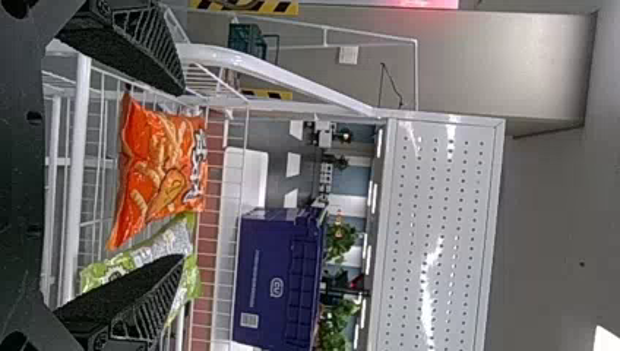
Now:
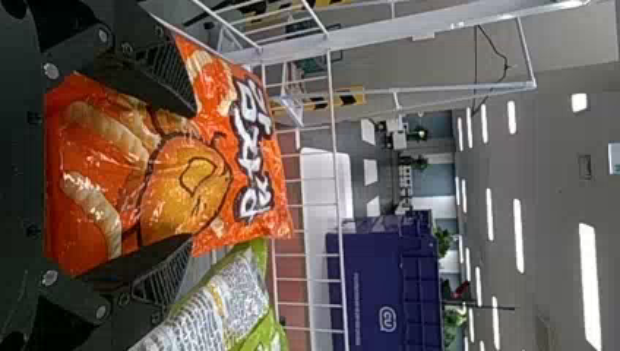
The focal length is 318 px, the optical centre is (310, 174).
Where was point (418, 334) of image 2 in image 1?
[298, 299]
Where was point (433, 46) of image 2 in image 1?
[353, 71]
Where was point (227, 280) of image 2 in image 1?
[174, 232]
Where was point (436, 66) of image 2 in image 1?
[354, 89]
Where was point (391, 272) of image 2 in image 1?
[284, 252]
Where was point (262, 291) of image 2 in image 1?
[190, 243]
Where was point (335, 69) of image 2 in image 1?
hidden
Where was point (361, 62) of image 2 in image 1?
[294, 71]
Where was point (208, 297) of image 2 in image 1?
[164, 238]
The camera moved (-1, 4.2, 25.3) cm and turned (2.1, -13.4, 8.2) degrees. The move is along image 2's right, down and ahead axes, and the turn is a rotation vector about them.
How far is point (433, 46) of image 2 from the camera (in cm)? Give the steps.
In image 1: (353, 71)
Lens distortion: small
Corrected for the turn = (353, 71) rotated by (-2.1, 13.4, -8.2) degrees = (416, 68)
Disparity in y = 68 − 46 = 22 px
Pixels from centre = 68 − 174 = -106 px
Depth = (focal length × move down − pixels from centre × move ahead) / disparity = (318 × 4.2 − (-106) × 25.3) / 22 = (1335.6 − (-2681.8)) / 22 = 4017.4 / 22 = 182.6 cm
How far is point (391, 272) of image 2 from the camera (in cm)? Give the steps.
In image 1: (284, 252)
Lens distortion: small
Corrected for the turn = (284, 252) rotated by (-2.1, 13.4, -8.2) degrees = (371, 263)
Disparity in x = 371 − 391 = -20 px
Pixels from centre = 371 − 310 = 61 px
Depth = (focal length × move right − pixels from centre × move ahead) / disparity = (318 × (-1) − 61 × 25.3) / (-20) = (-318 − 1543.3) / (-20) = -1861.3 / (-20) = 93.1 cm
